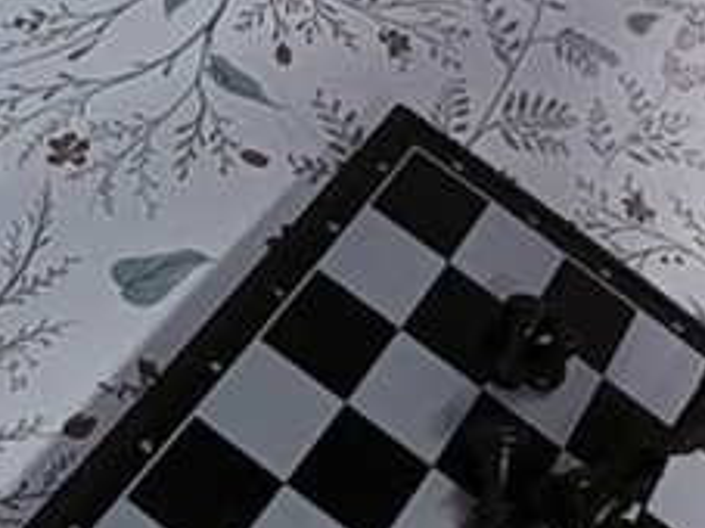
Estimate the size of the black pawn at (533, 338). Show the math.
Physical span ≈ 2.9 cm
Edge pixels: (527, 389), (539, 296)
Apparent span = √((539 − 527)² + (389 − 296)²) = 94 px
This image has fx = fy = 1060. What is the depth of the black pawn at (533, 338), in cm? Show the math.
Depth = focal length × physical span ÷ apparent span = 1060 × 2.9 ÷ 94 = 32.7 cm
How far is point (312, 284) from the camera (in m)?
0.322
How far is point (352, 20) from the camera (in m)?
0.407
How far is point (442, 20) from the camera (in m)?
0.416
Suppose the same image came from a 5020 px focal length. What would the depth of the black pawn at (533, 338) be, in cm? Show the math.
Depth = focal length × physical span ÷ apparent span = 5020 × 2.9 ÷ 94 = 154.9 cm
